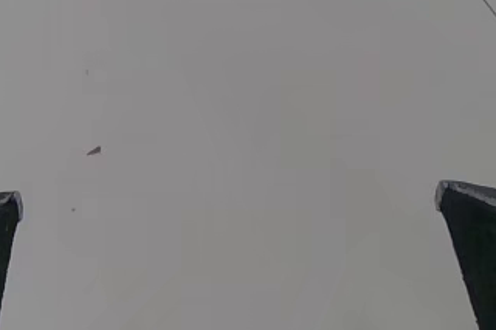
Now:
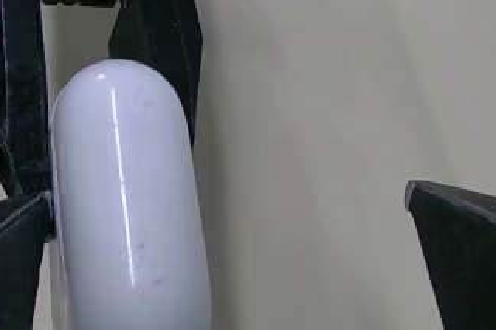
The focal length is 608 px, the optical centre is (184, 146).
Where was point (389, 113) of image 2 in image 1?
[243, 25]
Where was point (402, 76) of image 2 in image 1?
[250, 1]
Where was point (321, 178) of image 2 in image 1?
[196, 70]
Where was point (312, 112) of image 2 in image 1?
[185, 31]
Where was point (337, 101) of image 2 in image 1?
[203, 22]
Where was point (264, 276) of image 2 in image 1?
[160, 134]
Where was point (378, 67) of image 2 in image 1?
out of view
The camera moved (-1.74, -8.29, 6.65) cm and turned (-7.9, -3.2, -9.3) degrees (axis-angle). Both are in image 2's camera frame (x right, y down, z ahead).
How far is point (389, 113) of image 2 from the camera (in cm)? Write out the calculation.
Same point in image 1: (243, 25)
Lens distortion: small
With the camera's turn undone = (243, 25) rotated by (7.9, 3.2, 9.3) degrees = (307, -52)
Parallax in y = -52 - 113 = -165 px
Pixels from centre = -52 - 146 = -198 px
Depth = (focal length * move down - pixels from centre * move ahead) / parallax = (608 * (-8.29) - (-198) * 6.65) / (-165) = (-5040.32 - (-1316.7)) / (-165) = -3723.62 / (-165) = 22.6 cm
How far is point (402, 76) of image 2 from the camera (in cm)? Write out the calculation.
Same point in image 1: (250, 1)
Lens distortion: small
With the camera's turn undone = (250, 1) rotated by (7.9, 3.2, 9.3) degrees = (319, -76)
Parallax in y = -76 - 76 = -152 px
Pixels from centre = -76 - 146 = -222 px
Depth = (focal length * move down - pixels from centre * move ahead) / parallax = (608 * (-8.29) - (-222) * 6.65) / (-152) = (-5040.32 - (-1476.3)) / (-152) = -3564.02 / (-152) = 23.4 cm
